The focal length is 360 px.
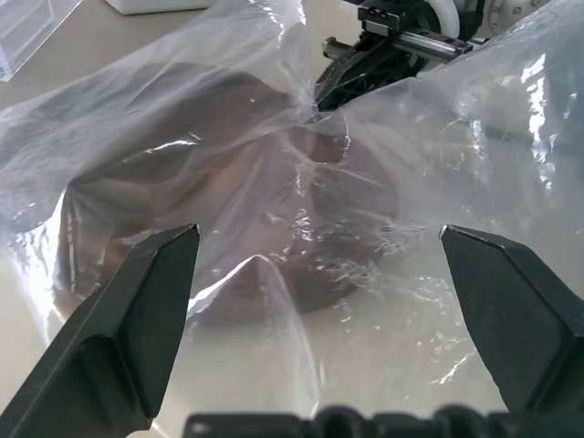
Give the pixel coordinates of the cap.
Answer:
(301, 229)

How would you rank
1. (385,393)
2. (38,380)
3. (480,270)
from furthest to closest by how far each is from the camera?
1. (385,393)
2. (480,270)
3. (38,380)

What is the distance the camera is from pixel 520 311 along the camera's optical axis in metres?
0.071

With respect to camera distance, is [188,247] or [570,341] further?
[188,247]

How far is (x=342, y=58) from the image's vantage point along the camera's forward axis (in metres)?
0.199

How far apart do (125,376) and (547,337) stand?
0.075m

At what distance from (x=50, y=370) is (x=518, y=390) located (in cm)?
8.4

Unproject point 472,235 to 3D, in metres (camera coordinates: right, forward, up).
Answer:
(0.045, 0.089, -0.004)

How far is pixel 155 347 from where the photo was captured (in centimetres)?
7.2

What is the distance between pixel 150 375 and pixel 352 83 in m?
0.176

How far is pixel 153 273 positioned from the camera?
7.1 centimetres

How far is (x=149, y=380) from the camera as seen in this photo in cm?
6.9

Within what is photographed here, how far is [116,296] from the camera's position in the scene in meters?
0.065

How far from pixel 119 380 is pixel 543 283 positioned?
3.17 inches

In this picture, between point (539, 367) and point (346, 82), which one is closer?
point (539, 367)

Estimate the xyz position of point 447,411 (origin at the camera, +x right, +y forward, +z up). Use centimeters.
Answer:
(2.5, 5.7, -3.1)

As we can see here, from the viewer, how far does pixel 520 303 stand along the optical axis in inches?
2.78

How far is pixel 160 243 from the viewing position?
7.9 centimetres
